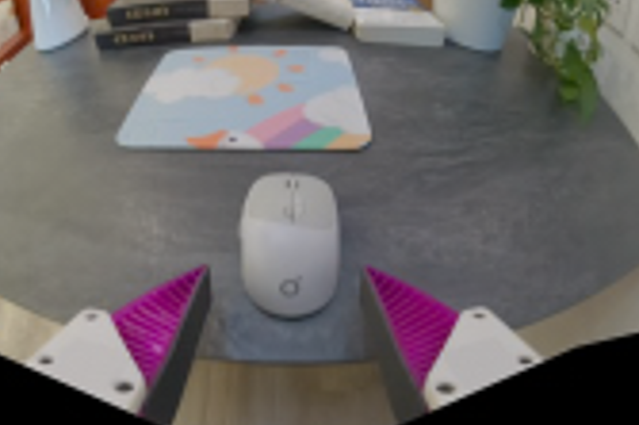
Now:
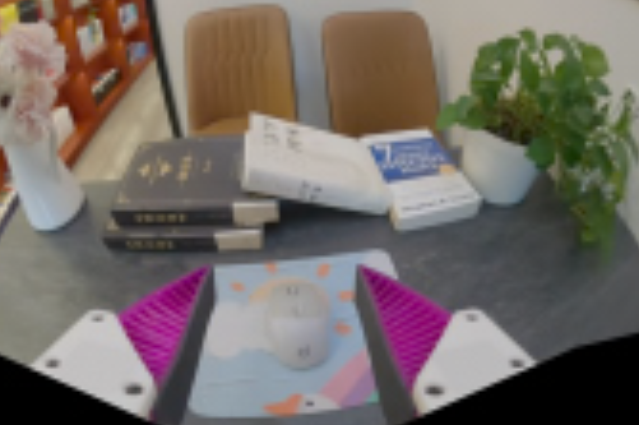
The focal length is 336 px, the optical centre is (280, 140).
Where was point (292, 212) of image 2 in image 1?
[266, 24]
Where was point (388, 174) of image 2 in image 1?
[357, 3]
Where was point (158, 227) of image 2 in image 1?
[144, 23]
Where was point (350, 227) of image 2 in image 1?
[314, 34]
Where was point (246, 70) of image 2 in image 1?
out of view
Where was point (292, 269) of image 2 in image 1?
[252, 51]
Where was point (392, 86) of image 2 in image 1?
out of view
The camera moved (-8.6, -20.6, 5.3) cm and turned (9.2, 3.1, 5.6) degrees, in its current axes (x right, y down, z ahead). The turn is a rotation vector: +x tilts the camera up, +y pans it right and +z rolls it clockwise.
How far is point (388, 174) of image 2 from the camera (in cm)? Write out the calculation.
In image 1: (357, 3)
Lens distortion: too large to triangulate
Depth ≈ 50.2 cm
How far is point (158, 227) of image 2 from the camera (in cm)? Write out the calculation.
In image 1: (144, 23)
Lens distortion: too large to triangulate
Depth ≈ 43.1 cm
